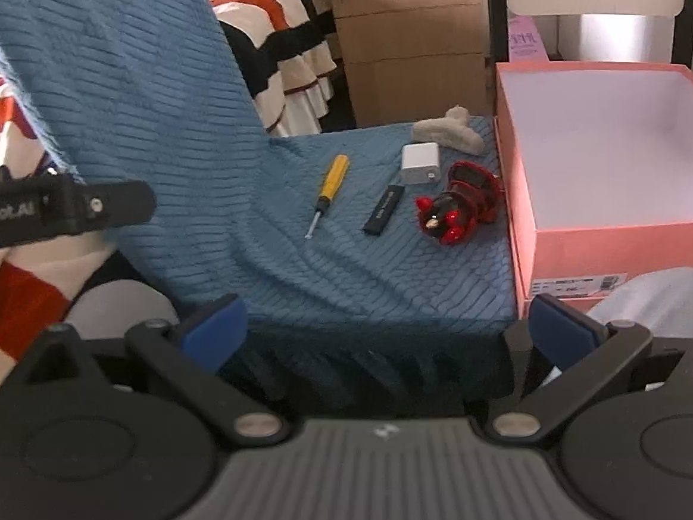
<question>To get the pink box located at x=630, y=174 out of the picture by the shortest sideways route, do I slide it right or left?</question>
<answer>Right</answer>
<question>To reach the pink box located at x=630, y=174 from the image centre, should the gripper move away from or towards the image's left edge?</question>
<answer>Away from</answer>
